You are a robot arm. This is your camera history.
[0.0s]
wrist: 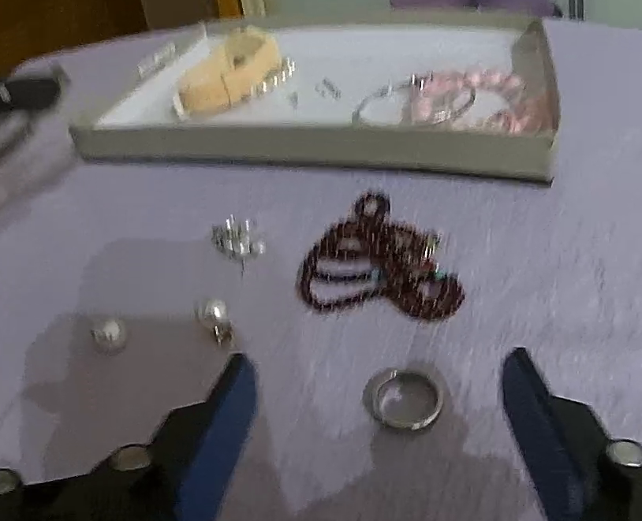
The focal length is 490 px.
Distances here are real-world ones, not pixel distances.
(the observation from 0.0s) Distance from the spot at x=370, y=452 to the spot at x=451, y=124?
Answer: about 17.0 cm
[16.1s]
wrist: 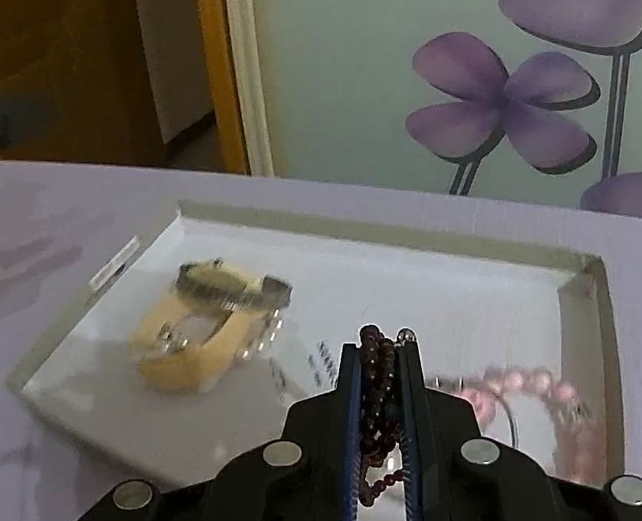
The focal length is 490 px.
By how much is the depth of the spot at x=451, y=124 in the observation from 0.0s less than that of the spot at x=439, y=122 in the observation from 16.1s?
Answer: 40.0 cm
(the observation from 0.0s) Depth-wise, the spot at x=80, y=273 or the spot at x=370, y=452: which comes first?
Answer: the spot at x=370, y=452
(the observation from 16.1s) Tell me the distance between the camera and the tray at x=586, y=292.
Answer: about 24.5 cm
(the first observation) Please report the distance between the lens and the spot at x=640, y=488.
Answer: about 5.8 cm
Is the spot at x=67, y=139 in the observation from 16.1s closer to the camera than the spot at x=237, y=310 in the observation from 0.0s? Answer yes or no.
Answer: no
